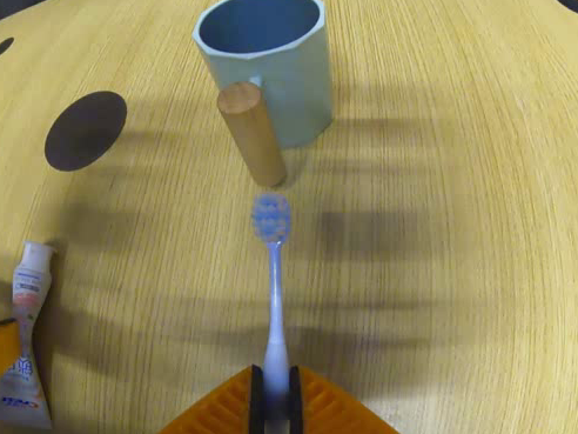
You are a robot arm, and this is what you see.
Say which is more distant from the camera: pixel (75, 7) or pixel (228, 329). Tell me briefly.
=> Pixel (75, 7) is further.
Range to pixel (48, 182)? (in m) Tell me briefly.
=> Approximately 0.316 m.
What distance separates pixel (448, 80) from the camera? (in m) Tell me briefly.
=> Looks like 0.299 m.
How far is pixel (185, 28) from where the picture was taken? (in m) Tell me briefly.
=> The depth is 0.383 m.
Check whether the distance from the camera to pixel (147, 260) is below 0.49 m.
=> yes
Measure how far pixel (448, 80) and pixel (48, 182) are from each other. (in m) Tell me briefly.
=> Around 0.397 m.
